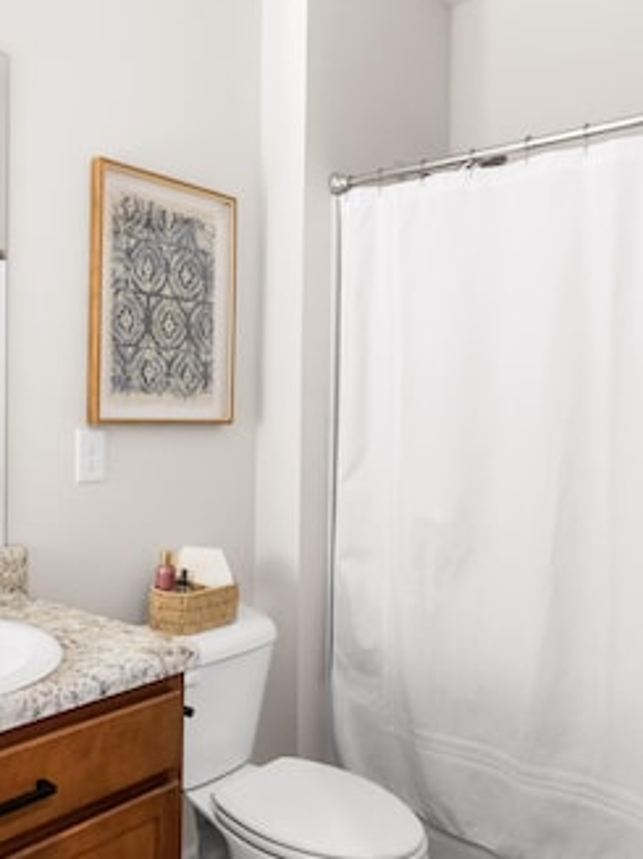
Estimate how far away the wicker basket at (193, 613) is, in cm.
188.2
